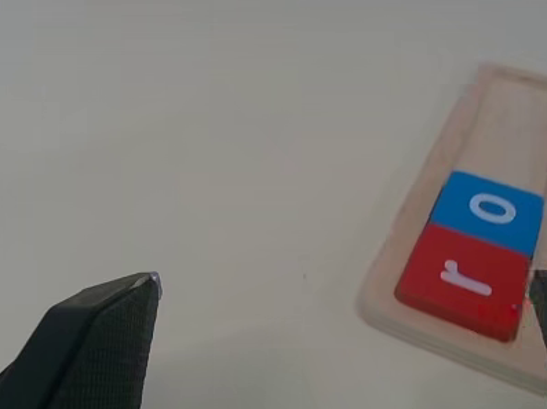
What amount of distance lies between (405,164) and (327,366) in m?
0.092

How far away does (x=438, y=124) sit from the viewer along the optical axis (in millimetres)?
220

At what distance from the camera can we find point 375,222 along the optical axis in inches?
7.03

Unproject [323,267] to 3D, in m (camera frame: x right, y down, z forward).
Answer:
(0.015, 0.020, 0.164)

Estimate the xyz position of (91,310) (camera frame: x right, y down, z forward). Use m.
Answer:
(-0.026, 0.015, 0.076)

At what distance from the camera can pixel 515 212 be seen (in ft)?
0.552

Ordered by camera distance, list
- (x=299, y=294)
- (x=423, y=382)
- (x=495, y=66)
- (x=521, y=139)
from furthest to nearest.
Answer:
1. (x=495, y=66)
2. (x=521, y=139)
3. (x=299, y=294)
4. (x=423, y=382)

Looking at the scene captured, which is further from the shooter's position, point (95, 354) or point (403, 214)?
point (403, 214)

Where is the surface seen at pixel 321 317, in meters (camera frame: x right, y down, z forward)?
(0.014, 0.032, 0.150)

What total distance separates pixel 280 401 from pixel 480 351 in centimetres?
5.3

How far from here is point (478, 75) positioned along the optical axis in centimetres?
25.0

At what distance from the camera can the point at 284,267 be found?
0.163 meters

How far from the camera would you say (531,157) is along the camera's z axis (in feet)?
0.666

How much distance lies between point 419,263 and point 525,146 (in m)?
0.090

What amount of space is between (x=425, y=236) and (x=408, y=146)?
60 mm

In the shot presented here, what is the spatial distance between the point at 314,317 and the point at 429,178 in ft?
0.244

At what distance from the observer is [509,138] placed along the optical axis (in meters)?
0.212

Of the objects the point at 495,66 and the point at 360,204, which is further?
the point at 495,66

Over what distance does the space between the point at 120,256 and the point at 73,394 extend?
97 mm

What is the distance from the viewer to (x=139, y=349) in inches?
3.59

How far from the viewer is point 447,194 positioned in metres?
0.173

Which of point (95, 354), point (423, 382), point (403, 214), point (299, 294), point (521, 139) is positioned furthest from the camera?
point (521, 139)

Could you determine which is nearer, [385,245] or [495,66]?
[385,245]
